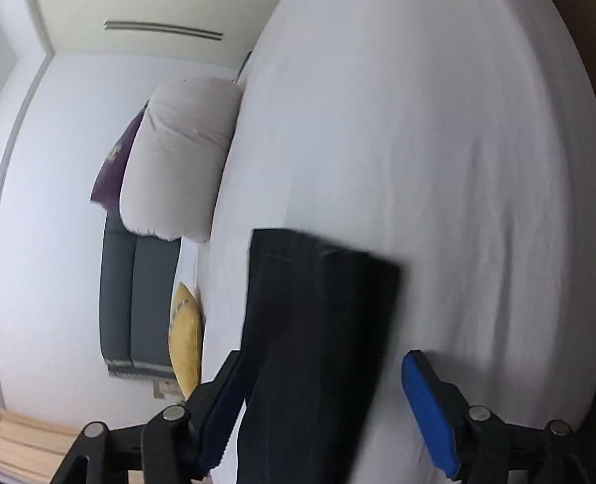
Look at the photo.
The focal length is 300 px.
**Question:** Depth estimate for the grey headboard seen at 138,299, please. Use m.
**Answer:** 1.65 m

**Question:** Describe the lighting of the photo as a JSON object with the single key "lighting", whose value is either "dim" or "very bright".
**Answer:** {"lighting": "dim"}

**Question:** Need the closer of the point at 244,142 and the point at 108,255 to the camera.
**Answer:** the point at 244,142

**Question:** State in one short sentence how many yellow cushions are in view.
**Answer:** There is one yellow cushion in view.

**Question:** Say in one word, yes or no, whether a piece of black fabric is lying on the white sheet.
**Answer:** Yes

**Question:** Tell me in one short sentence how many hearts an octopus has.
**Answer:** An octopus has three hearts.

